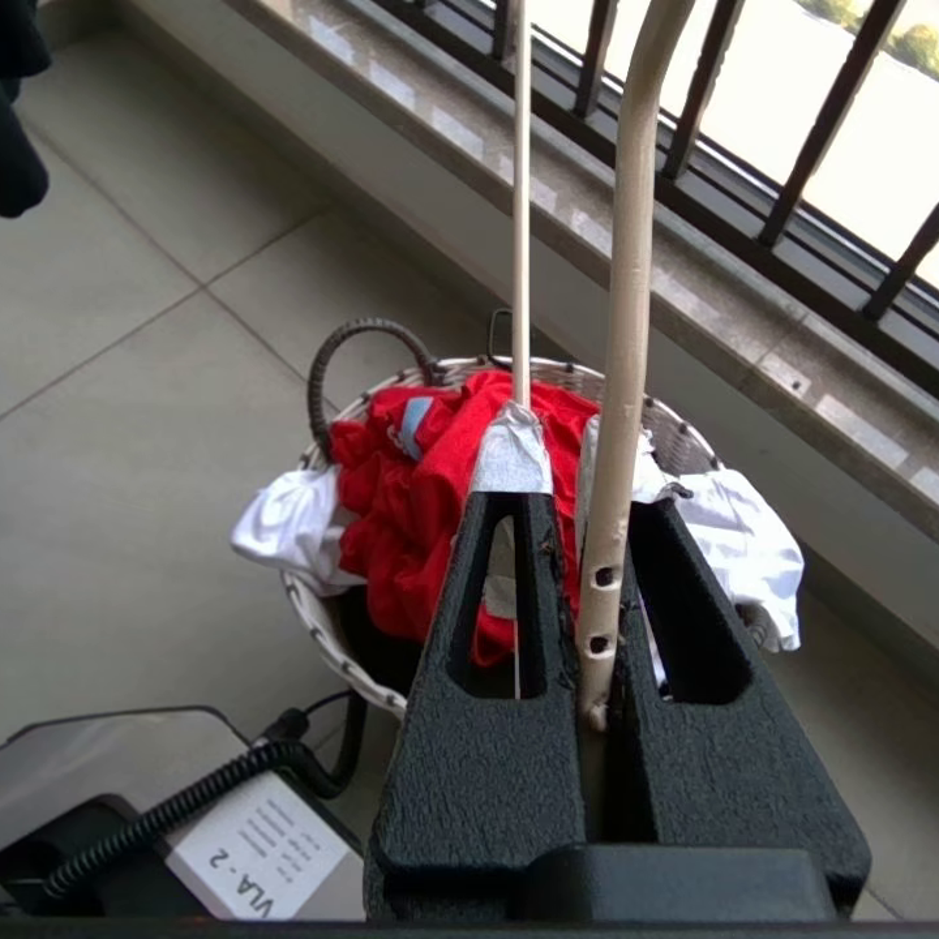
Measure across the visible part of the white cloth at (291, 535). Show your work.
Physical size ≈ 8.6 cm
Endpoints: (231, 544), (343, 528)
Apparent size = sqrt((343 - 231)^2 + (544 - 528)^2) = 113 px
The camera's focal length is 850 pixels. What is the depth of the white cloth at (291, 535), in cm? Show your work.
Distance = focal length * physical size / apparent size = 850 * 8.6 / 113 = 64.7 cm
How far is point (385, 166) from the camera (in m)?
1.107
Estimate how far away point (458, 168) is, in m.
0.983
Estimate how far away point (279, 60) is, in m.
1.129
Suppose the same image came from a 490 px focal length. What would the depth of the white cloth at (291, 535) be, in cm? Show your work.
Distance = focal length * physical size / apparent size = 490 * 8.6 / 113 = 37.3 cm
